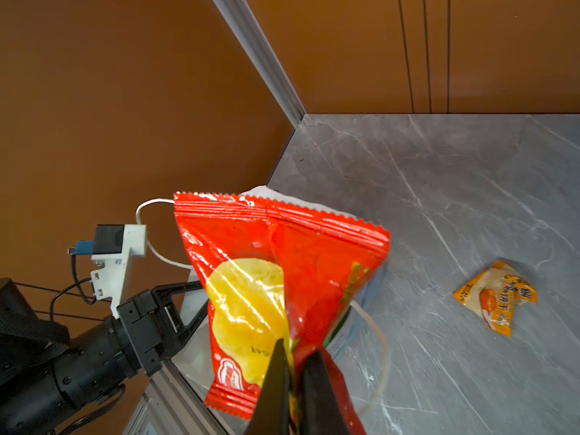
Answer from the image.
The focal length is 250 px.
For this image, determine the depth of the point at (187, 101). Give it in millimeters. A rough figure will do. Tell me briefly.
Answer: The point at (187, 101) sits about 534 mm away.
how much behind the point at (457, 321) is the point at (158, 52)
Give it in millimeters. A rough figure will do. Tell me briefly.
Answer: About 101 mm further away.
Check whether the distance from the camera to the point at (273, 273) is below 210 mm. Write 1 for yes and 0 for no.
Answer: 1
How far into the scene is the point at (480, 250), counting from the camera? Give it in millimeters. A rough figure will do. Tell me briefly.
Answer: The depth is 393 mm.
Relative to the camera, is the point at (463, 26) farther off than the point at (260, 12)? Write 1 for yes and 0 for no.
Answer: 0
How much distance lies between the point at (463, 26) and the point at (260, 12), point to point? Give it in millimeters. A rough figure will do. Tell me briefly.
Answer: Estimated: 410 mm.
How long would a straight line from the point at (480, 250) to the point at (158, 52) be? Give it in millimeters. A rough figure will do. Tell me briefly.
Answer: Around 658 mm, point to point.
